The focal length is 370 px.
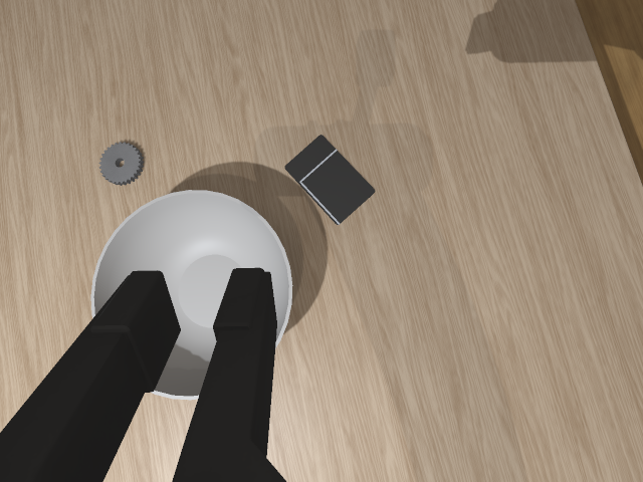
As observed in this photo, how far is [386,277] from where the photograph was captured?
0.37m

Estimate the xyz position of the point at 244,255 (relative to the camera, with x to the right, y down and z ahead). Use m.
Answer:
(-0.079, 0.015, 0.383)

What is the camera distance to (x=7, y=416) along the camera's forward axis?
38.9 cm

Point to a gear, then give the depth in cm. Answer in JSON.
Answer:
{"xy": [115, 160], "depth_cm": 40.7}

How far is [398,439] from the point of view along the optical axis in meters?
0.35

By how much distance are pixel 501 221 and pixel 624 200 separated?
0.387ft

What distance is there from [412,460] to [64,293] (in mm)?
393

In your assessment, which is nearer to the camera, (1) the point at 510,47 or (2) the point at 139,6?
(1) the point at 510,47

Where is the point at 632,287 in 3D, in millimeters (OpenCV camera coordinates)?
(294, 44, 354)

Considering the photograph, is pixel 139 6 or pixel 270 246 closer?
pixel 270 246

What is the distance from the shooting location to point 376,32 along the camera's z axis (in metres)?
0.41

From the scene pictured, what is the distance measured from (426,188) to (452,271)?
0.289 ft

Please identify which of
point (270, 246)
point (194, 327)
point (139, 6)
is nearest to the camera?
point (270, 246)

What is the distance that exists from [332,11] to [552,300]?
381 mm

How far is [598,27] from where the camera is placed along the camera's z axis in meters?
0.46

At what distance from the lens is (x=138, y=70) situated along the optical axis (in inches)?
16.82

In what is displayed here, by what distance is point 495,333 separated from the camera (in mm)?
359

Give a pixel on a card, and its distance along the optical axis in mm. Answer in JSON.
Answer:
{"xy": [330, 179], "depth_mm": 391}

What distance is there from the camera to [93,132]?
1.385ft

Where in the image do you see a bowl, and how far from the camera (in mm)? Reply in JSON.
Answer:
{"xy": [193, 270], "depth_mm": 388}
